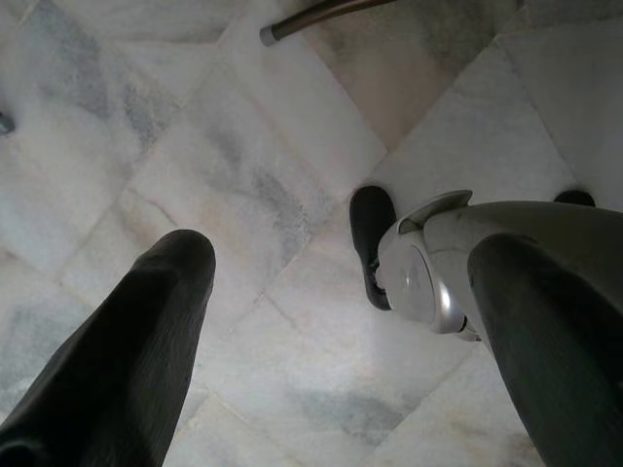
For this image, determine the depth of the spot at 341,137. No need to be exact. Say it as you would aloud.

twenty-four inches

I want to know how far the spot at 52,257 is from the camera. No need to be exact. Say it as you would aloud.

twenty-five inches

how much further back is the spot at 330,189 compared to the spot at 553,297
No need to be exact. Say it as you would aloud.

twenty-one inches

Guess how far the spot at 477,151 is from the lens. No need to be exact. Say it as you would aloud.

twenty-three inches

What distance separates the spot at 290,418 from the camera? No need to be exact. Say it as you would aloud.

twenty-six inches

